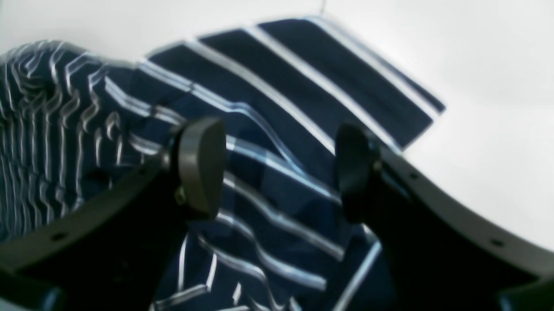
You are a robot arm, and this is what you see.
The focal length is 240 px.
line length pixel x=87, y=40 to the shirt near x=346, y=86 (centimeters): 24.8
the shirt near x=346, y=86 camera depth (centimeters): 15.3
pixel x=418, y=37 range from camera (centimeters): 14.0
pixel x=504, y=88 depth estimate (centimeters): 12.9
